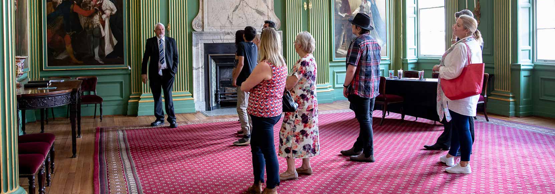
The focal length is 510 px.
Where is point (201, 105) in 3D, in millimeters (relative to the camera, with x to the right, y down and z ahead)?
(-1367, 158, 9021)

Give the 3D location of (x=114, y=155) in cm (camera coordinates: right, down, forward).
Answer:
(-172, 61, 530)

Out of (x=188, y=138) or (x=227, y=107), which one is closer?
(x=188, y=138)

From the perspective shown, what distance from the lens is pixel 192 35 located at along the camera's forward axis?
29.1 ft

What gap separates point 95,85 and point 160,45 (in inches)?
61.1

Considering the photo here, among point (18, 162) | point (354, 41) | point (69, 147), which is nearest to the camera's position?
point (18, 162)

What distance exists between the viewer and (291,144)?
410 centimetres

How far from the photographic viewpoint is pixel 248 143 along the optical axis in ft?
19.1

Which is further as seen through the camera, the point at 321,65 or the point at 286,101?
the point at 321,65

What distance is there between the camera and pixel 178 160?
16.4 feet

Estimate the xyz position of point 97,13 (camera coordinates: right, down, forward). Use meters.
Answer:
(-2.93, -1.37, 8.17)

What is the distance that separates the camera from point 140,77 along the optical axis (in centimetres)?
859

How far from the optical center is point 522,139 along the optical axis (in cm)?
596

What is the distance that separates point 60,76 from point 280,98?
576cm

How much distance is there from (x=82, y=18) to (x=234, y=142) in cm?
393

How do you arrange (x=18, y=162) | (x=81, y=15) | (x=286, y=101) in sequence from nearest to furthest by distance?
(x=18, y=162)
(x=286, y=101)
(x=81, y=15)

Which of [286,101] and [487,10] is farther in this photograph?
[487,10]

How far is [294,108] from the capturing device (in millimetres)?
3652

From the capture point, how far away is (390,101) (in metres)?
7.05

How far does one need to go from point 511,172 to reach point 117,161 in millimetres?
3649

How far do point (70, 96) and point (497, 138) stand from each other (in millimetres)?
4730

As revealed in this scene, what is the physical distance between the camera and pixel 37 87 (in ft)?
15.6

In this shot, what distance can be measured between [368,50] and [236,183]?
1685mm
